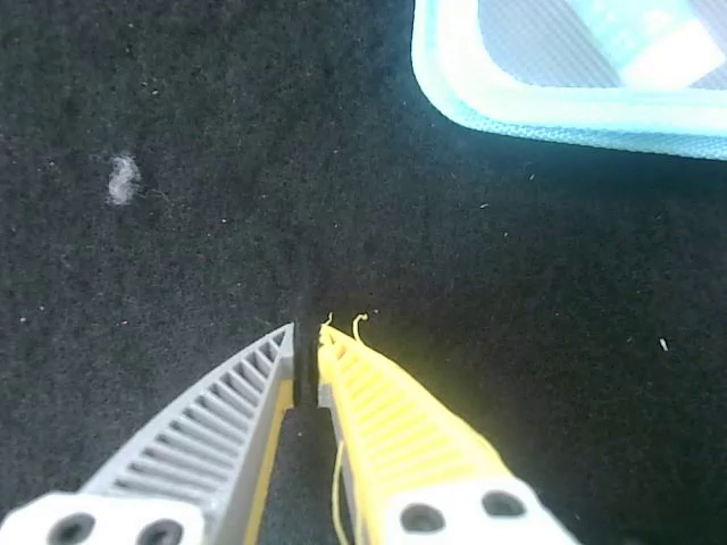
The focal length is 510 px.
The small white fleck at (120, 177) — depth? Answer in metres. Close to 0.186 m.
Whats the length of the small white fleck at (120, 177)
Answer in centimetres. 1.9 cm, roughly.
